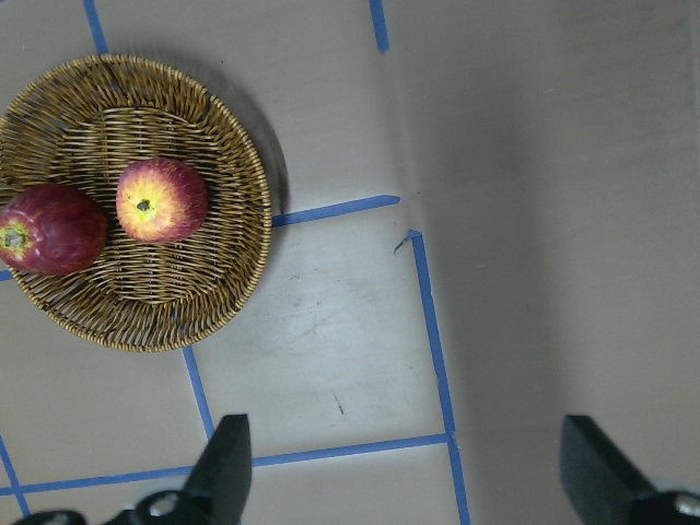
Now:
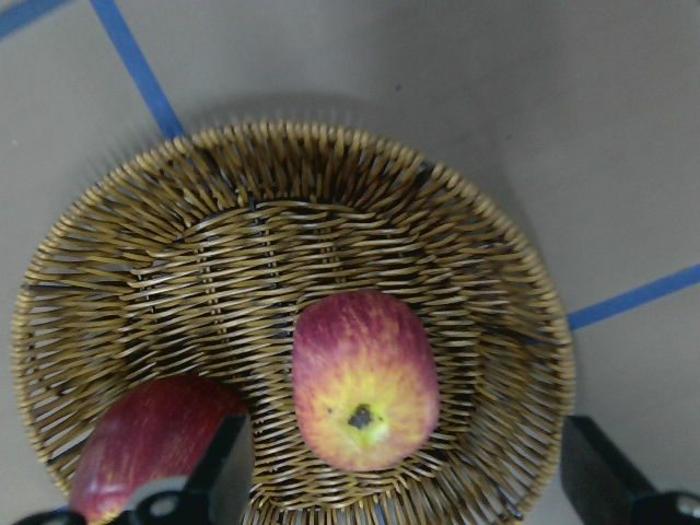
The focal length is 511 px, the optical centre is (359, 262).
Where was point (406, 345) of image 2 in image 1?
[175, 176]
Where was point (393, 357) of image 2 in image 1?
[164, 178]
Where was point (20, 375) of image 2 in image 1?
out of view
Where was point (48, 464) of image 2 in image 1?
out of view
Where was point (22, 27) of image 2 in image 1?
out of view
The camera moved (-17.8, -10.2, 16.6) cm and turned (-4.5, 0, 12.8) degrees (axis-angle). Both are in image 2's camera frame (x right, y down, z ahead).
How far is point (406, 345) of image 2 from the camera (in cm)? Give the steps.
In image 1: (175, 176)
Lens distortion: small
Corrected for the turn = (175, 176) rotated by (4.5, 0, -12.8) degrees = (153, 178)
Shift in x = 153 - 406 = -253 px
Pixels from centre = 153 - 359 = -206 px
Depth = (focal length * move right - pixels from centre * move ahead) / shift = (511 * (-17.8) - (-206) * 16.6) / (-253) = (-9095.8 - (-3419.6)) / (-253) = -5676.2 / (-253) = 22.4 cm
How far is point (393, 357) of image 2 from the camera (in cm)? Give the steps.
In image 1: (164, 178)
Lens distortion: small
Corrected for the turn = (164, 178) rotated by (4.5, 0, -12.8) degrees = (143, 183)
Shift in x = 143 - 393 = -250 px
Pixels from centre = 143 - 359 = -216 px
Depth = (focal length * move right - pixels from centre * move ahead) / shift = (511 * (-17.8) - (-216) * 16.6) / (-250) = (-9095.8 - (-3585.6)) / (-250) = -5510.2 / (-250) = 22.0 cm
